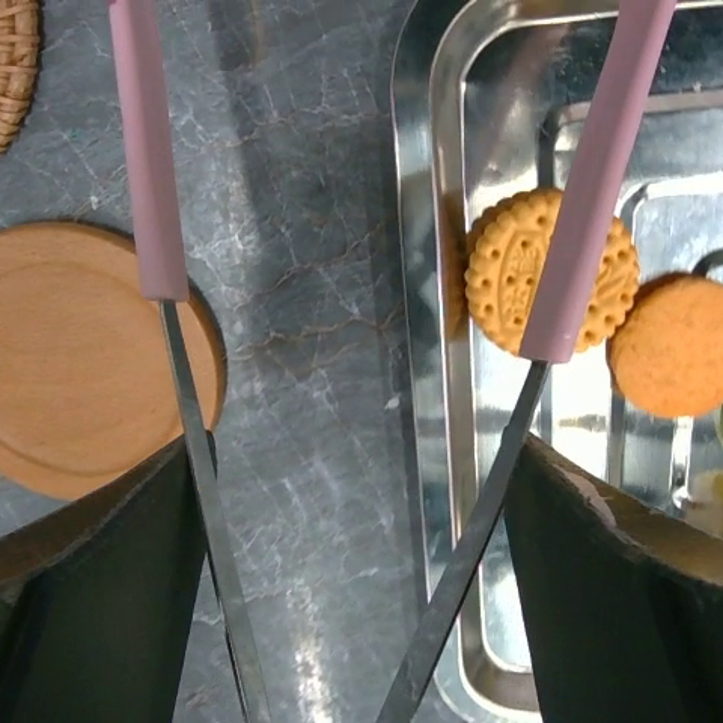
> Which way, left or right, should you tell someone standing in front of the camera and facing it to turn so the orange biscuit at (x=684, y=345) is straight ahead? Return JSON.
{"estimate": "left"}
> Should an alarm that triggers when the orange biscuit is left of the gripper in the camera view stay silent? Return JSON.
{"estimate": "yes"}
